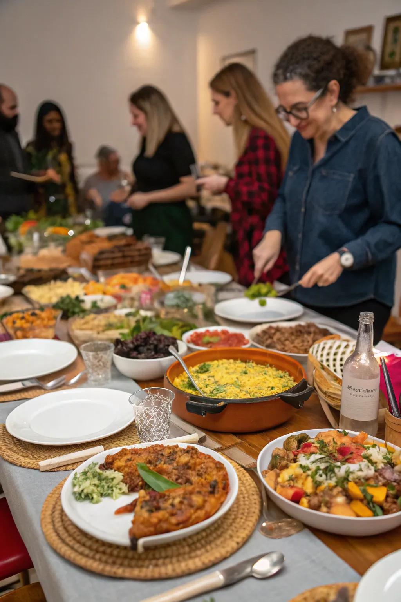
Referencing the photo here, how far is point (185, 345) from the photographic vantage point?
185 centimetres

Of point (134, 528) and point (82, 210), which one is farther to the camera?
point (82, 210)

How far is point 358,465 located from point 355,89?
2.02 meters

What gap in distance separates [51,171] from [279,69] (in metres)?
3.82

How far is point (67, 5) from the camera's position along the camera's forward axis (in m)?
6.74

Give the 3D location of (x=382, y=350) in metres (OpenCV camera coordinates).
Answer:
(0.61, 0.17, 1.83)

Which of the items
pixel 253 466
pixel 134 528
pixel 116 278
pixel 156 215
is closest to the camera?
pixel 134 528

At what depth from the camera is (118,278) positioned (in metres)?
2.76

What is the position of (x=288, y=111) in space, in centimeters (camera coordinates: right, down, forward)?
(38, -82, 236)

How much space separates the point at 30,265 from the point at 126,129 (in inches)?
185

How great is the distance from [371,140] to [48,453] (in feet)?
6.05

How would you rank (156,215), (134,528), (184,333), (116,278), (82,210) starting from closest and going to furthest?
(134,528) → (184,333) → (116,278) → (156,215) → (82,210)

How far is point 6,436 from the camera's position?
1.38m

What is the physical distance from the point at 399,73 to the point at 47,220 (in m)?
3.08

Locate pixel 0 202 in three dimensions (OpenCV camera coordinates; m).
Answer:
(-1.92, -0.94, 5.25)

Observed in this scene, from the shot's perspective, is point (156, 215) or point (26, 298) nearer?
point (26, 298)

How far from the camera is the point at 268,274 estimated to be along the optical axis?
3.37 metres

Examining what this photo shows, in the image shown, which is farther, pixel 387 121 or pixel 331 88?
pixel 387 121

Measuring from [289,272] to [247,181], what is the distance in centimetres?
61

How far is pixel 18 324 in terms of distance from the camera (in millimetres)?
2143

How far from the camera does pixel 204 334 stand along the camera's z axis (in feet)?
6.48

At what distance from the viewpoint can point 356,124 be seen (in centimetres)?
239

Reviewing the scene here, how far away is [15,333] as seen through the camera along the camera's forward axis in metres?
2.12
